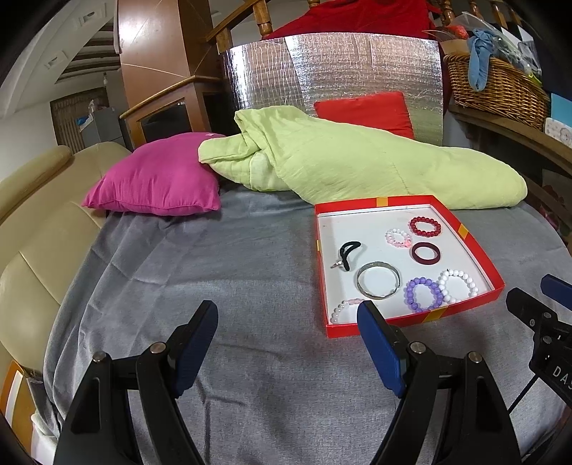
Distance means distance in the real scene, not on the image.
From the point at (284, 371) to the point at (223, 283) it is seventeen centimetres.
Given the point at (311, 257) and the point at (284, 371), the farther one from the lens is the point at (311, 257).
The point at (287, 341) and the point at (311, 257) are fifteen centimetres apart.
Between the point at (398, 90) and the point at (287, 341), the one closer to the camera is the point at (287, 341).
